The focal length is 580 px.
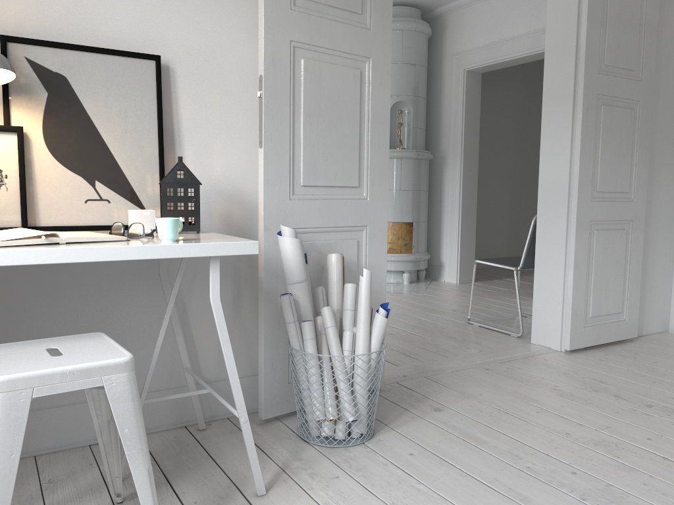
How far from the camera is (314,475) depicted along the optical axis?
1894 millimetres

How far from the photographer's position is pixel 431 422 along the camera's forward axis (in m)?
2.35

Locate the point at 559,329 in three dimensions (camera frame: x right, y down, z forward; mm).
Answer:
(1309, 464, 3439)

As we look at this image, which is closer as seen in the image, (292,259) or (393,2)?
(292,259)

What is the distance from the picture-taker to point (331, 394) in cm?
213

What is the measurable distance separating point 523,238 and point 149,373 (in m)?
6.51

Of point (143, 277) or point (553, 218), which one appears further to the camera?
point (553, 218)

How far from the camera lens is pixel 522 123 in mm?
7383

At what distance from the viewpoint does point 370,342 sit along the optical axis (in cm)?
224

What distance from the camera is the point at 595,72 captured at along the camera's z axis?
3266 millimetres

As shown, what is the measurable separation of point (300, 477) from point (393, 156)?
4.21 m

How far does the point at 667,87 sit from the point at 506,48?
5.96ft

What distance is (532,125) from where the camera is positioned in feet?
24.6

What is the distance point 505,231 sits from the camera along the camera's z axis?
7402 mm

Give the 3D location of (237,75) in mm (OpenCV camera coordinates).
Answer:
(-387, -681, 2266)

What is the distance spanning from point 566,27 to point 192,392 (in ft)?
9.34

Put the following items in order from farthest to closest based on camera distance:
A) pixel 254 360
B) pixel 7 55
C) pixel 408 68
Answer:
pixel 408 68
pixel 254 360
pixel 7 55

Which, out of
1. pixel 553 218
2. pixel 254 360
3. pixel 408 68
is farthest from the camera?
pixel 408 68

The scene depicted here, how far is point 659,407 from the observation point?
8.37 ft

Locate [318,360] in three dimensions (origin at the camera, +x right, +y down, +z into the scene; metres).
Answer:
(-0.07, 0.40, 2.14)

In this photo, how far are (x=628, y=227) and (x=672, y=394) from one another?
3.91 ft

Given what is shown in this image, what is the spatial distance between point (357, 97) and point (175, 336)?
1218mm

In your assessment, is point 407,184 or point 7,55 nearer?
point 7,55
